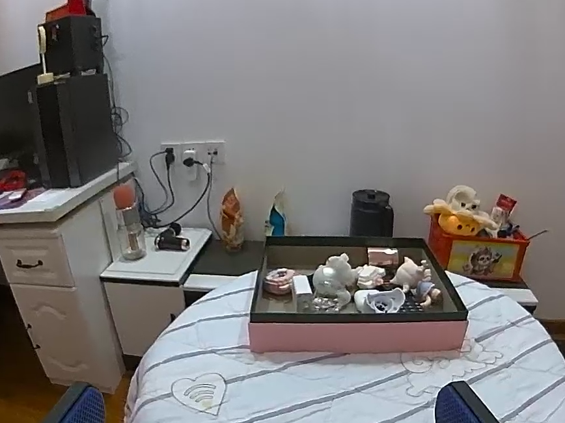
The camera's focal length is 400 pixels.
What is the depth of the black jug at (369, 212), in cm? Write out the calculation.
Physical size ≈ 15.1 cm
Opposite edges: (350, 212), (394, 214)
Size in pixels = √((394 − 350)² + (214 − 212)²) = 44 px
Distance = focal length × physical size / size in pixels = 400 × 15.1 / 44 = 137.3 cm
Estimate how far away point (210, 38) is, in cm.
123.8
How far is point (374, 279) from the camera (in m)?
0.602
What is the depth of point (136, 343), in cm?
141.9
